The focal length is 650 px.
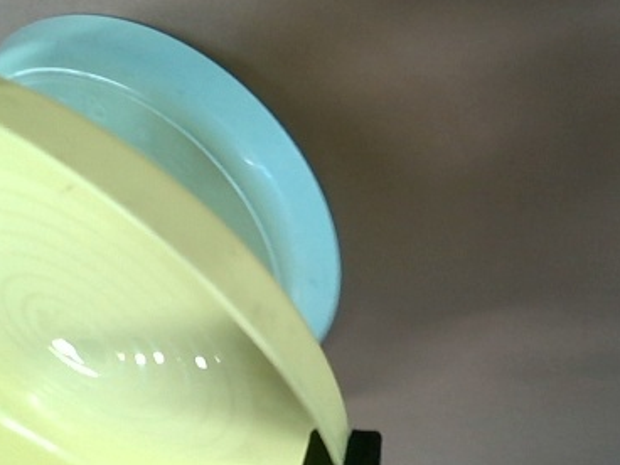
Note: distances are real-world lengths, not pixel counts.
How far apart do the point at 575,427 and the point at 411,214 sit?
114mm

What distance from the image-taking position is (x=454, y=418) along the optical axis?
0.930ft

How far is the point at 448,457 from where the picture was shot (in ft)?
0.97

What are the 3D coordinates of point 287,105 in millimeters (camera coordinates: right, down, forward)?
(-8, -46, 237)

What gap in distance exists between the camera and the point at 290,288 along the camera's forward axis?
263mm

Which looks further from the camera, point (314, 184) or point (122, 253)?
point (314, 184)

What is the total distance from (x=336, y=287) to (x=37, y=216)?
0.13m

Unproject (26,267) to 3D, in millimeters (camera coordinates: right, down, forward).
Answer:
(-71, 9, 174)

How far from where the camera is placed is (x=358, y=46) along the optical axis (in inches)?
8.43

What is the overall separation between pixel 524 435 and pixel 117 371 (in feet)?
0.57

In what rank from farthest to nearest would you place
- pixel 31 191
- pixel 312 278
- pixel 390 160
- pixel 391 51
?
pixel 312 278, pixel 390 160, pixel 391 51, pixel 31 191

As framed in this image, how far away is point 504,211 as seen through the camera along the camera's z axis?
0.22 m

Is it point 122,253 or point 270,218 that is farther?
point 270,218

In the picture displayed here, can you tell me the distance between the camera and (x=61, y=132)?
0.12m

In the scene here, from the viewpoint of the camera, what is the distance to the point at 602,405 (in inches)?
9.68

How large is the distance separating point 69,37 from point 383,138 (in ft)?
0.41

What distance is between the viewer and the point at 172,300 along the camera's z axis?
160 mm

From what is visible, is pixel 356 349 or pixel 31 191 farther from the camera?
pixel 356 349

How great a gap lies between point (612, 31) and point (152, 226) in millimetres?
141

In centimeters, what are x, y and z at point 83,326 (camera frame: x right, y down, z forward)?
(-6.0, 2.5, 18.2)

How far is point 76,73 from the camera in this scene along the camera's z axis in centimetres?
25.9

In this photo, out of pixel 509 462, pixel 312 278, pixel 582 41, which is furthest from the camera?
pixel 509 462

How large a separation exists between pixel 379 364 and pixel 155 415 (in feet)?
0.38
